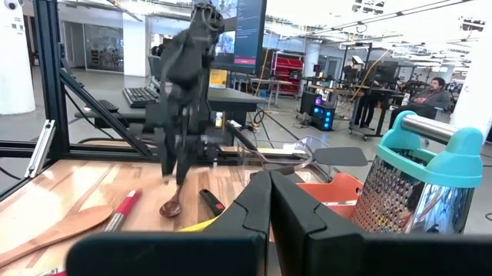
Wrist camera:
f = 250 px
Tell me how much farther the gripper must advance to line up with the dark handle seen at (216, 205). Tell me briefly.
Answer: The dark handle seen at (216, 205): 31.9 cm.
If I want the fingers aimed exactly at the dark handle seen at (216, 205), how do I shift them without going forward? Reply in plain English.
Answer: 7.0 cm to the left and 24.1 cm down, then it's aligned.
